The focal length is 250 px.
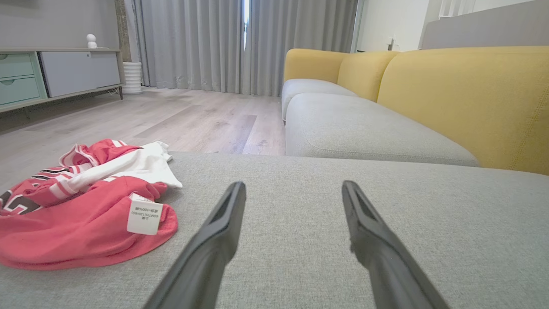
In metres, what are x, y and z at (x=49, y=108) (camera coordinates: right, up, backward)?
(-1.976, 0.406, -2.245)

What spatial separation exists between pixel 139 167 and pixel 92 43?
2.985m

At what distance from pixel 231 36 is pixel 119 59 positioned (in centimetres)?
149.7

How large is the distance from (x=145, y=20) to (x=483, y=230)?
426.9 centimetres

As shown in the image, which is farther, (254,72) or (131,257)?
(254,72)

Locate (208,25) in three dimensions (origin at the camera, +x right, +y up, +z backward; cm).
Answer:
(-89.6, 177.0, -352.4)

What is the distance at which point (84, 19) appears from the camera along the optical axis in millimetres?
2601

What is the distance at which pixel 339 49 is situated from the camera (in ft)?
11.705

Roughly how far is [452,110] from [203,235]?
43.55 inches

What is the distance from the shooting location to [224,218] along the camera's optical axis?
0.083 m

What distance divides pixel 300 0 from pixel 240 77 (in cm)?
131.7

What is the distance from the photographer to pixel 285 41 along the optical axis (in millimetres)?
3561

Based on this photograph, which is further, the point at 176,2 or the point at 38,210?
the point at 176,2

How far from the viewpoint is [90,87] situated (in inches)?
89.99

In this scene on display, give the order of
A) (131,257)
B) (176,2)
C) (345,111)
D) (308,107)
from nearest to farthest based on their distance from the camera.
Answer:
1. (131,257)
2. (345,111)
3. (308,107)
4. (176,2)

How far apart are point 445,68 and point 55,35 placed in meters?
3.034

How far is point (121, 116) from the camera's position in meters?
2.140

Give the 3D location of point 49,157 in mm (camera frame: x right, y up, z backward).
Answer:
(-1159, -17, -1305)

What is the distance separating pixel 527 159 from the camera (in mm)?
630

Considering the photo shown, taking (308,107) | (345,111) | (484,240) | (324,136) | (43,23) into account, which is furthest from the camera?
(43,23)

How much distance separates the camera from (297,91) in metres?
1.821

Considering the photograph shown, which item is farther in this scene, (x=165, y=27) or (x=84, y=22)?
(x=165, y=27)

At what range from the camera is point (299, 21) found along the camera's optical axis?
3.467 metres
